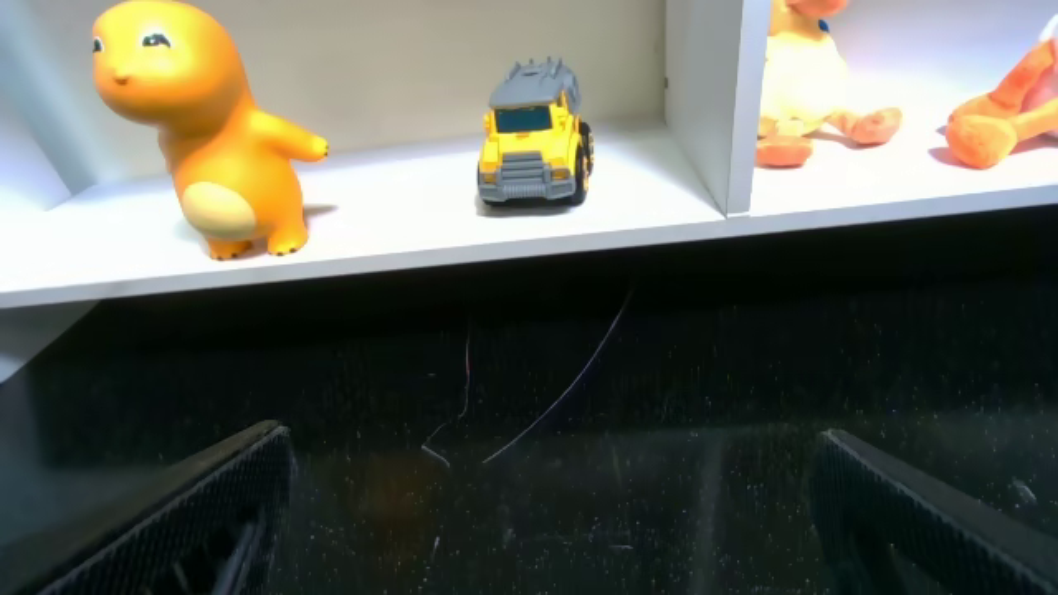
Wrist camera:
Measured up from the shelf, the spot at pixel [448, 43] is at 2.9 in.
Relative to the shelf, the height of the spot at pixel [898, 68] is 0.9 in.
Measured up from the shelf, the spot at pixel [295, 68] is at 2.9 in.
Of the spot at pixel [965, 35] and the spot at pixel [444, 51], the spot at pixel [965, 35] is lower.
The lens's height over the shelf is 5.6 in.
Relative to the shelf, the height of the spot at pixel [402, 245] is 0.0 in.
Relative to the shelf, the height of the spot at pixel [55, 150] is 1.5 in.
